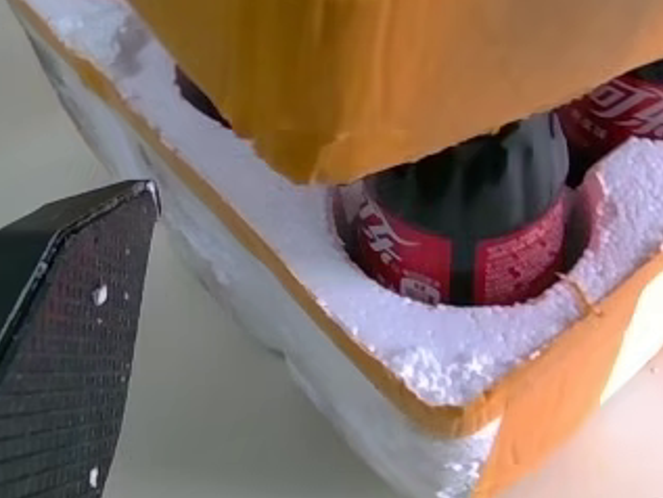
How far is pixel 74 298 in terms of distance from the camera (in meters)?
0.076

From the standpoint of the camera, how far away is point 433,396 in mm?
166

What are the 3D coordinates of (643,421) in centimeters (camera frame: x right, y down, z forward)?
(9.9, 5.4, 26.9)

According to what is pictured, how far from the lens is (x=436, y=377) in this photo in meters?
0.167

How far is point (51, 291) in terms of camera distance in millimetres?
71

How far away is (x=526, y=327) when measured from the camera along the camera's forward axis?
17.1 centimetres

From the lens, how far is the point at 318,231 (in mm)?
197

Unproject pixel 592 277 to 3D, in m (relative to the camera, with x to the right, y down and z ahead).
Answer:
(0.054, 0.006, 0.174)

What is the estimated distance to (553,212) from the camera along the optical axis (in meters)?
0.176

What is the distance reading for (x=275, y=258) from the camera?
19.2 cm

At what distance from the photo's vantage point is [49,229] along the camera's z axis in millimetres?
80

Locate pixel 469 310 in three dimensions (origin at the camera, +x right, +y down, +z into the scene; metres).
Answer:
(0.029, 0.013, 0.175)
